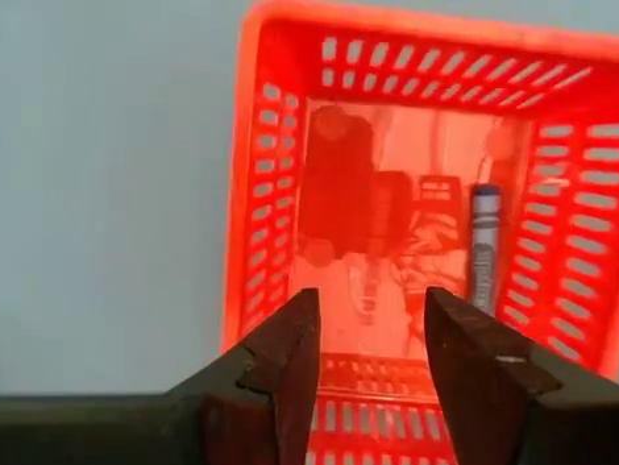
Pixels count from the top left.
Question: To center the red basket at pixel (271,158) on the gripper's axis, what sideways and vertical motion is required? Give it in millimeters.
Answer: It's 30 millimeters to the left and 33 millimeters up.

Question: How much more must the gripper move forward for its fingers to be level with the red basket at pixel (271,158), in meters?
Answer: The red basket at pixel (271,158): 0.034 meters.

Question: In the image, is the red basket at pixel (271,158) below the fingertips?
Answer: No.

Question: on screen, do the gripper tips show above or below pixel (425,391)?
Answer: In the image, the gripper tips are above pixel (425,391).

